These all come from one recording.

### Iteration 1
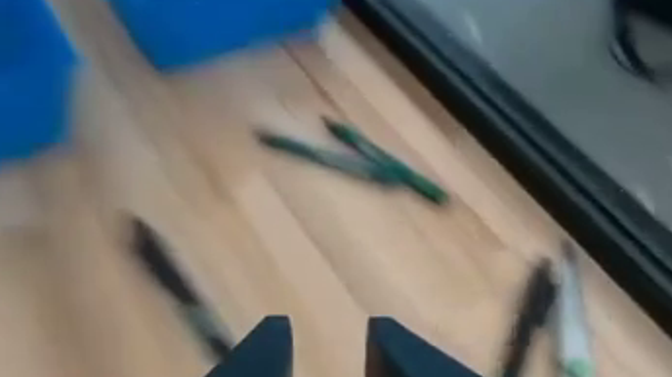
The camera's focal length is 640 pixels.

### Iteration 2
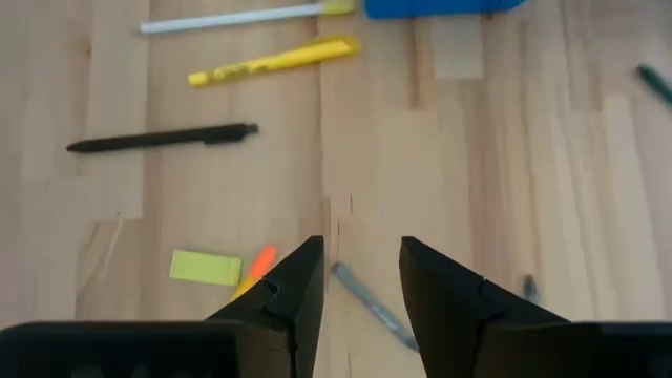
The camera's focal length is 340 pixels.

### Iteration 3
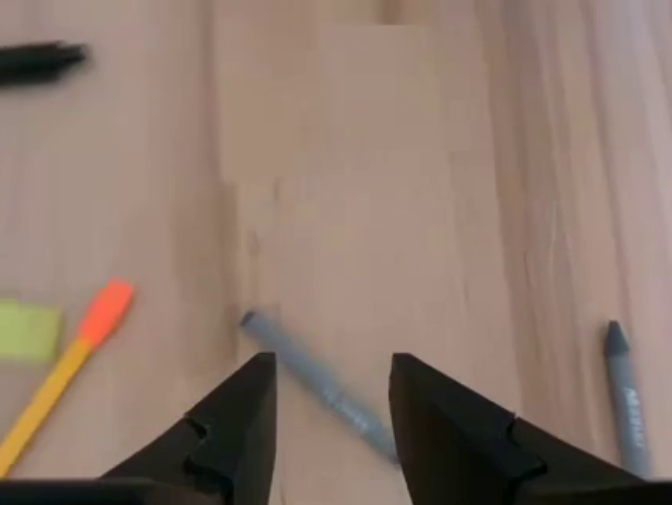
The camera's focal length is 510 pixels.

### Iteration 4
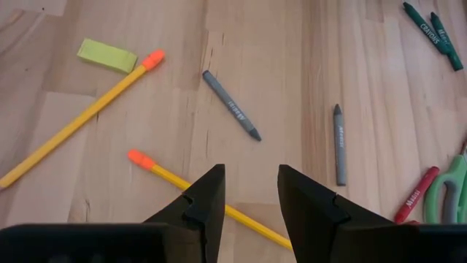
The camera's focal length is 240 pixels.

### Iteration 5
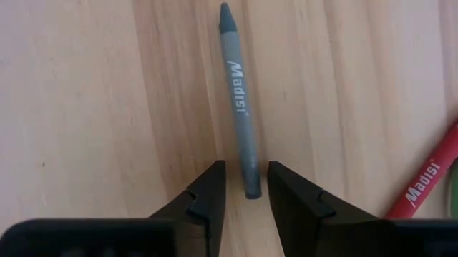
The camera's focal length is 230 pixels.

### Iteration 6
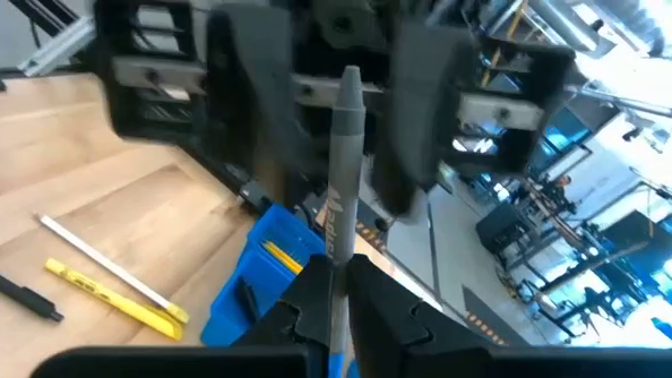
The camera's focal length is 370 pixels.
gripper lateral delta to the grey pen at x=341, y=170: Left by 0.2 centimeters
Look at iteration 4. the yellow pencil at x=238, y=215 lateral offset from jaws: Left by 0.5 centimeters
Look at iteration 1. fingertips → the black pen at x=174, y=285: 20.4 centimeters
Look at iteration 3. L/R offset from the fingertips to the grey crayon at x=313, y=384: Left by 0.2 centimeters
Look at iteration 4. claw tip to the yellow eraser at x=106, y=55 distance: 19.4 centimeters
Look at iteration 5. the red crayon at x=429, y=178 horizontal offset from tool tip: Right by 8.8 centimeters
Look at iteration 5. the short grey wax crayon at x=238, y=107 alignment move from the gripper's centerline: Left by 0.6 centimeters / up by 2.9 centimeters
